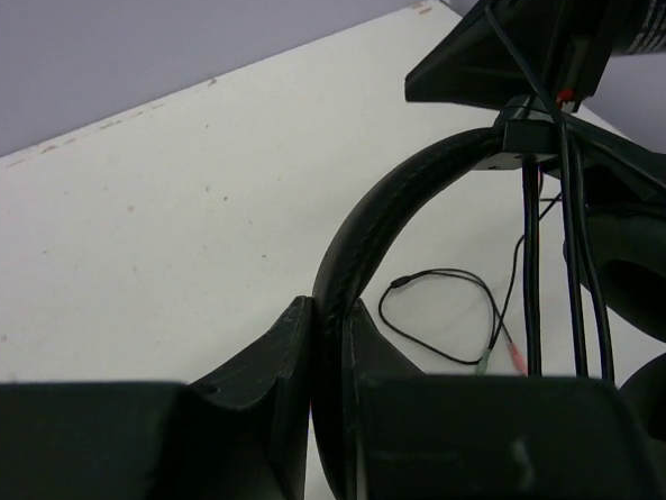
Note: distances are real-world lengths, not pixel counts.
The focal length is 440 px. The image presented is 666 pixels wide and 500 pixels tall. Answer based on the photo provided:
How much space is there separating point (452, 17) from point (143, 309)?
2.265 ft

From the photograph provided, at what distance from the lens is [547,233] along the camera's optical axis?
522 mm

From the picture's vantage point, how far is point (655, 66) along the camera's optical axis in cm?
59.1

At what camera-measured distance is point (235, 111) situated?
1.990ft

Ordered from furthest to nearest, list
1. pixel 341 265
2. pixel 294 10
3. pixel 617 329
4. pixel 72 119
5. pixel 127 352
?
pixel 294 10, pixel 72 119, pixel 617 329, pixel 127 352, pixel 341 265

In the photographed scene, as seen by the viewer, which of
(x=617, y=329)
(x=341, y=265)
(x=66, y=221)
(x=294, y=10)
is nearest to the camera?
(x=341, y=265)

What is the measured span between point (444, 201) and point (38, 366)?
0.465 m

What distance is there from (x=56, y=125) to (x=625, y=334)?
27.96 inches

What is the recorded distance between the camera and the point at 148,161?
55.2 cm

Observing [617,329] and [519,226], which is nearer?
[617,329]

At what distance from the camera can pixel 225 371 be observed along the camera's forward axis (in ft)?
0.282

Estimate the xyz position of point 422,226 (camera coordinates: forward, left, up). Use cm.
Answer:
(51.9, -10.7, 2.8)

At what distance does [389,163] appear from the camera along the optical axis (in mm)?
571

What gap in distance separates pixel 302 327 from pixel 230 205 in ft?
1.410

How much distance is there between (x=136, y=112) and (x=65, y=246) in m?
0.215

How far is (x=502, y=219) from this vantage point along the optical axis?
530 mm

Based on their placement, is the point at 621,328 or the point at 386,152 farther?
the point at 386,152

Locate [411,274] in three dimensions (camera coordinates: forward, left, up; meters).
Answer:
(0.483, -0.087, -0.027)

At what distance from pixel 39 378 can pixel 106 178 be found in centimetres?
24.1

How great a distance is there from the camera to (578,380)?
34mm

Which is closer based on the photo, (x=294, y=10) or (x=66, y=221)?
(x=66, y=221)

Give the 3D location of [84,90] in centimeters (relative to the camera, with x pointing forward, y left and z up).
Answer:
(54.8, 30.6, 19.6)

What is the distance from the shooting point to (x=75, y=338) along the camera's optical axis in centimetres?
42.8
